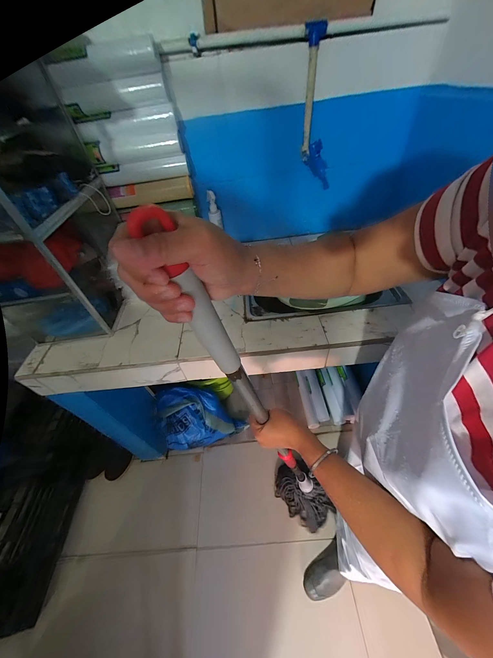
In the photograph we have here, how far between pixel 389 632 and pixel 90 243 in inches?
65.32

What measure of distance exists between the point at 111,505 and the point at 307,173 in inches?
64.92

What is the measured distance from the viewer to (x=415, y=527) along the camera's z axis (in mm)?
284

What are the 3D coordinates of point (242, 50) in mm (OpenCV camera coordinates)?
(-9, -704, 596)

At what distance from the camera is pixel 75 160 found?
25.97 inches

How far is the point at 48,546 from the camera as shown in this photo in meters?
1.007

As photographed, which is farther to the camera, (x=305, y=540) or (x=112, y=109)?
(x=305, y=540)

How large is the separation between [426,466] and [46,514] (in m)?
1.575

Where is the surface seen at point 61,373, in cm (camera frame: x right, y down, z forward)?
(-50.3, 12.1, 64.2)

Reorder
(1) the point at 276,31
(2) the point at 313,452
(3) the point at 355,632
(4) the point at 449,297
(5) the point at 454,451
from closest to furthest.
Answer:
(5) the point at 454,451
(4) the point at 449,297
(2) the point at 313,452
(1) the point at 276,31
(3) the point at 355,632

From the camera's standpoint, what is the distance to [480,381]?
18.3cm

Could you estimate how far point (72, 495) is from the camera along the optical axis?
1158 millimetres

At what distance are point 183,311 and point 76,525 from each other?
1.462m

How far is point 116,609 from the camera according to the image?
0.873 meters

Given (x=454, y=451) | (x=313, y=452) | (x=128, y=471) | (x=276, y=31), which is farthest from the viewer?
(x=128, y=471)

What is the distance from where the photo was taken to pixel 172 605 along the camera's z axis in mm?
889

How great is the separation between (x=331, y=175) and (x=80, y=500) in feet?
5.911

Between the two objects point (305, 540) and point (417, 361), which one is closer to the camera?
point (417, 361)

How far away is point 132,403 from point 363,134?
4.326 feet

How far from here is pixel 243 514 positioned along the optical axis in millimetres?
1073

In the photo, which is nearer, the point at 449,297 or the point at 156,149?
the point at 449,297

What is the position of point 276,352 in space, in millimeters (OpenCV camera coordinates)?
(77, 62, 618)

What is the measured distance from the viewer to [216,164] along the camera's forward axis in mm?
793
